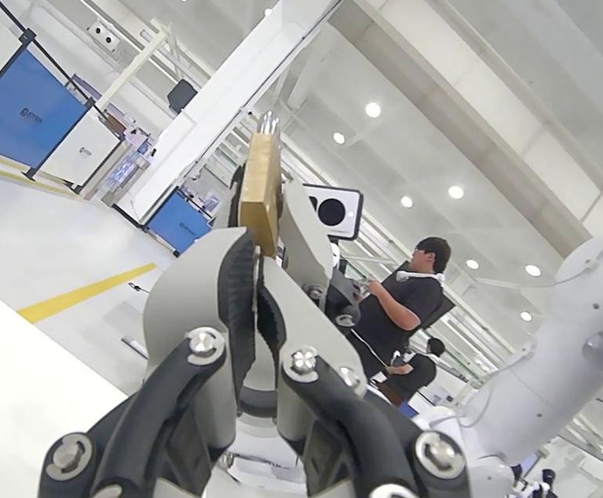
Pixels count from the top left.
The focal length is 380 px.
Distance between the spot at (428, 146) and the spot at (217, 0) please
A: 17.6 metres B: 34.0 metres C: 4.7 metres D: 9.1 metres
C
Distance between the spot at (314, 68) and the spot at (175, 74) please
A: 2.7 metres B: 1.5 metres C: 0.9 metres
A
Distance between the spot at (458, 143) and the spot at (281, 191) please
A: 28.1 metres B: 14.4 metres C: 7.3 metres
C
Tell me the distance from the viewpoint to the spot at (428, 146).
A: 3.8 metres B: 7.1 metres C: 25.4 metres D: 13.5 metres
B
